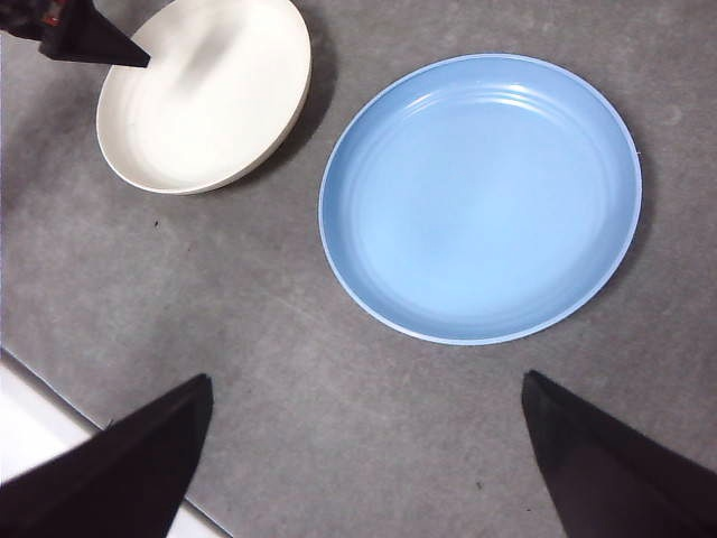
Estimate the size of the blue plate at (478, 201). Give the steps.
Actual size ≈ 19.7 cm
Edges: (320, 198), (640, 198)
Size in pixels = 640 - 320 = 320 px
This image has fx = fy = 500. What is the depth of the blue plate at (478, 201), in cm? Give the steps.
Distance from the camera = focal length * actual size / size in pixels = 500 * 19.7 / 320 = 30.8 cm
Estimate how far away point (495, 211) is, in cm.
33.3
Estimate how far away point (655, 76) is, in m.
0.335
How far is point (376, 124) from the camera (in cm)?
36.6
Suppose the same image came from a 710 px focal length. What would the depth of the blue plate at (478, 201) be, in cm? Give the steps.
Distance from the camera = focal length * actual size / size in pixels = 710 * 19.7 / 320 = 43.7 cm
